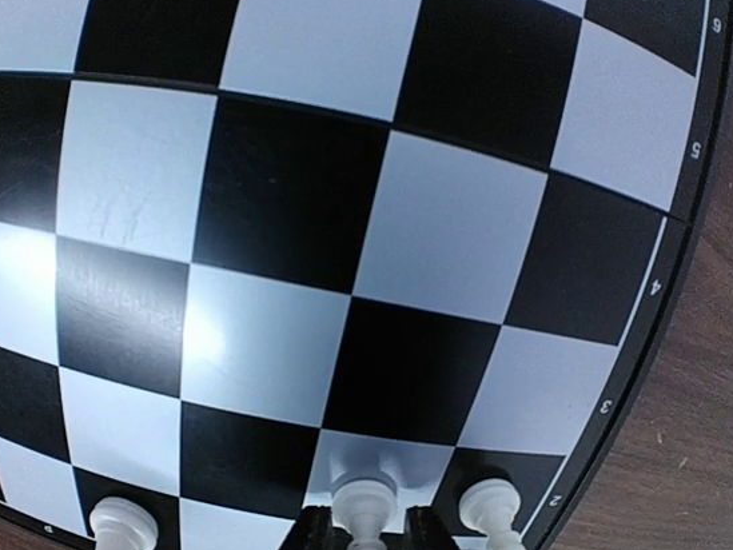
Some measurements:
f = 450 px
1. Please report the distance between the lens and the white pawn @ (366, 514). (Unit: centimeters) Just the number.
9.1
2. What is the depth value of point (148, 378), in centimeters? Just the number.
8.9
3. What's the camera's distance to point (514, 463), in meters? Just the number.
0.102
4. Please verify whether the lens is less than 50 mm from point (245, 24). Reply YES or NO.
NO
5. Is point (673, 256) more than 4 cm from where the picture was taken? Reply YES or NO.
YES
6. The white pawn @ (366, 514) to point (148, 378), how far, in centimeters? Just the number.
5.7
